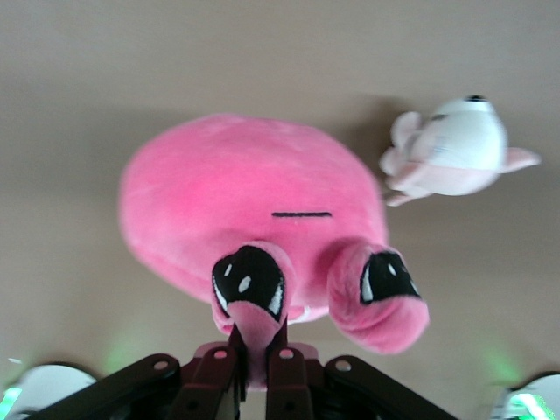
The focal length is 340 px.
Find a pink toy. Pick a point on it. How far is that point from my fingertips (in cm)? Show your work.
Where the fingertips would meet: at (261, 341), depth ≈ 16.4 cm
Pink toy: at (255, 213), depth ≈ 18.2 cm
Forward = object depth - fingertip depth = 18.2 - 16.4 = 1.8 cm
Right of the fingertips ≈ -0.4 cm
Down from the fingertips ≈ -6.2 cm
Distance = √(forward² + right² + down²) = √(1.8² + (-0.4)² + (-6.2)²) = 6.5 cm
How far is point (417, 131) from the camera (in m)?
0.464
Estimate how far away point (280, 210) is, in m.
0.184
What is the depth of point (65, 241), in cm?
54.5
